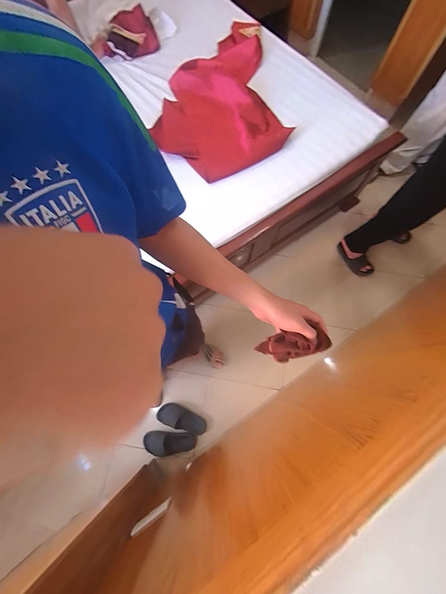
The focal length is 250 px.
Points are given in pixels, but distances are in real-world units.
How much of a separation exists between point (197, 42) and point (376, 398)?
1879 mm

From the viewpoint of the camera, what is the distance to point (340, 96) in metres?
1.204

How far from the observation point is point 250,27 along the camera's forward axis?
1353mm

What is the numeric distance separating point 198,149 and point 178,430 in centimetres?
133.4

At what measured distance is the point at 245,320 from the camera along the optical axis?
140.3cm

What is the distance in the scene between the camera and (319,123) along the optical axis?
1214 millimetres

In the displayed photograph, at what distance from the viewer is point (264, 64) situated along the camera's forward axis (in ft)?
4.199

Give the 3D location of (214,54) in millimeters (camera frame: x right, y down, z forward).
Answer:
(-47, -1310, 1337)

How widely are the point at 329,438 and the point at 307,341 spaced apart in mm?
207

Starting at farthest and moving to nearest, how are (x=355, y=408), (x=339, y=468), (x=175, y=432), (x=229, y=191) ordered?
1. (x=175, y=432)
2. (x=229, y=191)
3. (x=355, y=408)
4. (x=339, y=468)

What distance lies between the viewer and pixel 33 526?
114.3 centimetres

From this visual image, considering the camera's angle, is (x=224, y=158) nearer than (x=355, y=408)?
No

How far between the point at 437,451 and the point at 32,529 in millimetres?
1656

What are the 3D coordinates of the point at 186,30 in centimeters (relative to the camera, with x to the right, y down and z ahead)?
(-21.1, -152.4, 141.9)

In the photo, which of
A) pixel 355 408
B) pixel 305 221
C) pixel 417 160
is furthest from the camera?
pixel 417 160

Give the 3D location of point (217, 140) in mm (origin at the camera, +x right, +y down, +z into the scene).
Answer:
(-27, -720, 1139)

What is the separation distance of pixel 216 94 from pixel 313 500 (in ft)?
5.028

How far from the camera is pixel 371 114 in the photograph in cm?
117.8

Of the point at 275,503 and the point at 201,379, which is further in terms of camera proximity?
the point at 201,379

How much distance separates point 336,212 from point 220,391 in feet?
4.314

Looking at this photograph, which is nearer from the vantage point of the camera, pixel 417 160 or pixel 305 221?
pixel 305 221

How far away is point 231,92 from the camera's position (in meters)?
1.171

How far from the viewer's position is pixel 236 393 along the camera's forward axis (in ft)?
4.262
